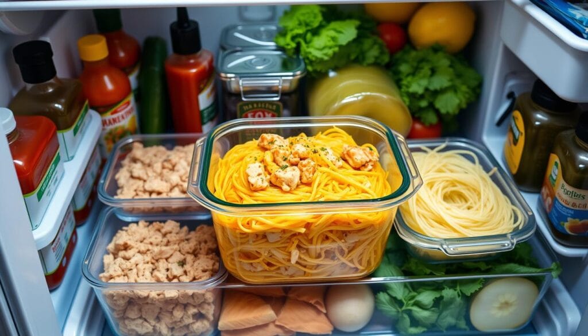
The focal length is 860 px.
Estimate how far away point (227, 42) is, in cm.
113.8
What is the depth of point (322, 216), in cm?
87.8
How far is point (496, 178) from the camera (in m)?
1.023
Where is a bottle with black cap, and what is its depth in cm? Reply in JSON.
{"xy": [190, 78], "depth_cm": 108.2}
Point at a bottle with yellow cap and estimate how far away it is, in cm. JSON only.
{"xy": [107, 91], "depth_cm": 107.2}
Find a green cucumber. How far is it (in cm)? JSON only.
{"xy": [153, 86], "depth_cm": 113.1}
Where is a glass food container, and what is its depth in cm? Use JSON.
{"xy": [302, 215], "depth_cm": 87.7}
